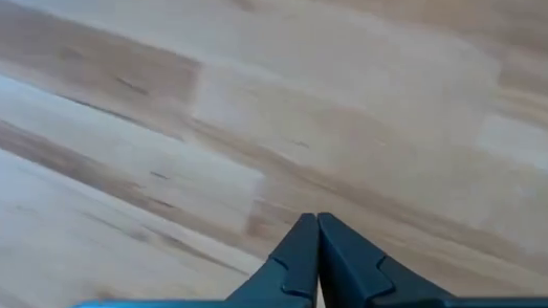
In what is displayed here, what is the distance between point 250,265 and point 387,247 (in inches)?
2.76

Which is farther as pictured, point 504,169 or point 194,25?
point 194,25

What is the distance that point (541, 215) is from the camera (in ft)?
0.460

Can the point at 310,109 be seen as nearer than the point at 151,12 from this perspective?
Yes

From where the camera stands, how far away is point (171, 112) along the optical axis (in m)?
0.186

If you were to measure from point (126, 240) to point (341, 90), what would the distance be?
14.6 cm

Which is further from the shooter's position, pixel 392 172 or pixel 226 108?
pixel 226 108

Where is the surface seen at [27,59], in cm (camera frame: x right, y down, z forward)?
(-14.6, -5.6, 20.9)

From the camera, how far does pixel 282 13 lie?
0.548ft

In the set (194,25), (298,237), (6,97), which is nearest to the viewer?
(298,237)

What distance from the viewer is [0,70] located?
0.706ft

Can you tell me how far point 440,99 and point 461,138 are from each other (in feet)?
0.066

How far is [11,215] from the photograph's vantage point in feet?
0.717

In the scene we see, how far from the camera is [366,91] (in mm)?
158

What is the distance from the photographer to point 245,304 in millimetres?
35

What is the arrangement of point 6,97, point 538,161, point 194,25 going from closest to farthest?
point 538,161, point 194,25, point 6,97

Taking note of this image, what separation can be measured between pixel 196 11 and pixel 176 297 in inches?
6.10

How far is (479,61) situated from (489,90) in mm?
14

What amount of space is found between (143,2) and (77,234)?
0.455ft

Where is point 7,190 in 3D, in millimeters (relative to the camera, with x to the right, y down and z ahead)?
(-167, 23, 218)

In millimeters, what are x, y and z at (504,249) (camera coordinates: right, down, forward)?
(103, 43, 144)

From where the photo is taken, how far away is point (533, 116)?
0.140 m

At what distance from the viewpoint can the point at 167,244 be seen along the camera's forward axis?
0.190 m
